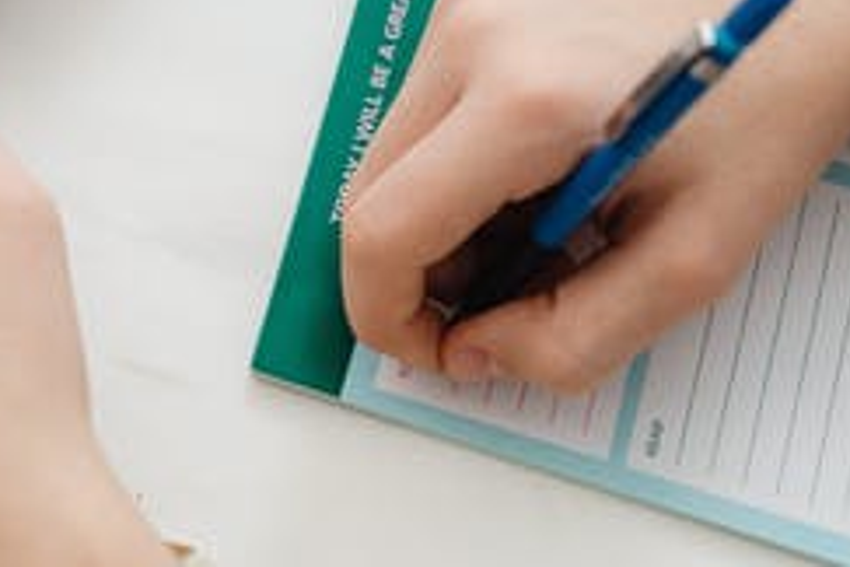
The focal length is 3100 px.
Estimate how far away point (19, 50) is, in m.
0.887
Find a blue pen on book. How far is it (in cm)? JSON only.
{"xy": [631, 141], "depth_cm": 72.9}
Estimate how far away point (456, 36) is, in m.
0.805
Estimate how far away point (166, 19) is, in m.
0.888
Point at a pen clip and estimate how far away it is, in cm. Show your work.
Pixel: (666, 75)
Edge pixels: (606, 134), (715, 26)
Size in pixels = √((715 - 606)² + (134 - 26)²) = 153 px
Actual size ≈ 3.4 cm
Depth = focal length × actual size / size in pixels = 3100 × 3.4 / 153 = 68.9 cm
